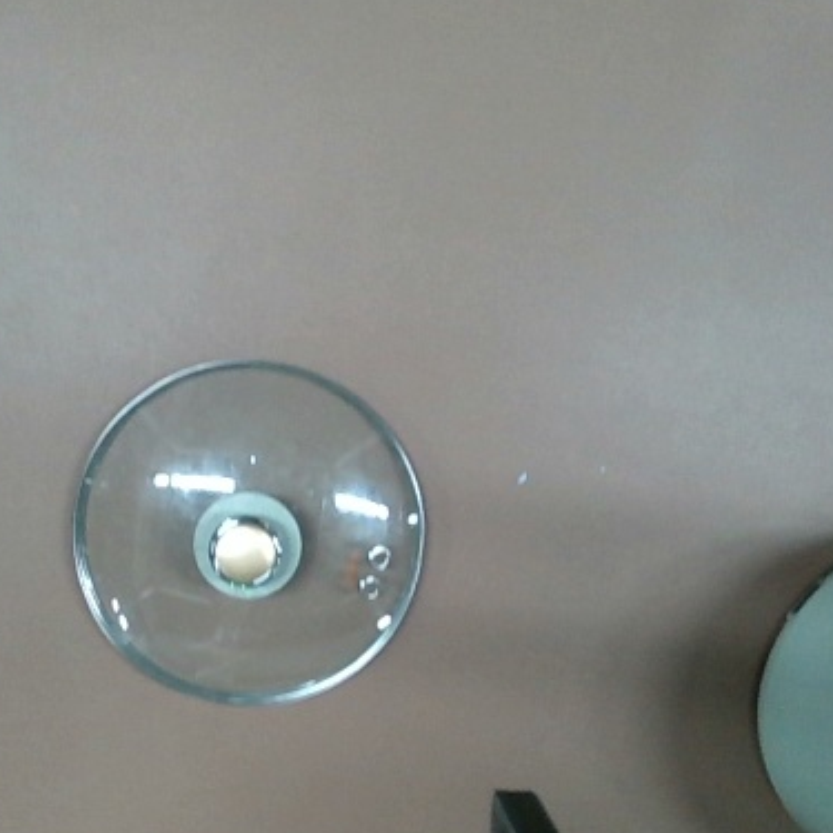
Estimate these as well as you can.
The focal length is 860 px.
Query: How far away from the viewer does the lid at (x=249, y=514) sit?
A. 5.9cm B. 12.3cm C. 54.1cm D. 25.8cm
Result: C
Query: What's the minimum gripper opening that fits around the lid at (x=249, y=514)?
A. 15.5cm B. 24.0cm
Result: B
